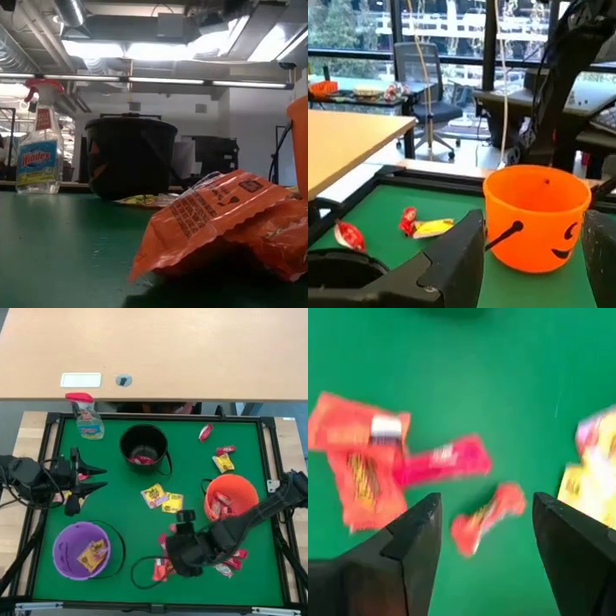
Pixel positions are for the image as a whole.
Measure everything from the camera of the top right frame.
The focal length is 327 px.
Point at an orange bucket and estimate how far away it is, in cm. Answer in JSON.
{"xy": [536, 212], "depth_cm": 46.5}
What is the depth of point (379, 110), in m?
2.015
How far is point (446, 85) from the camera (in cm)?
346.5
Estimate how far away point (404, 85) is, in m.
2.302
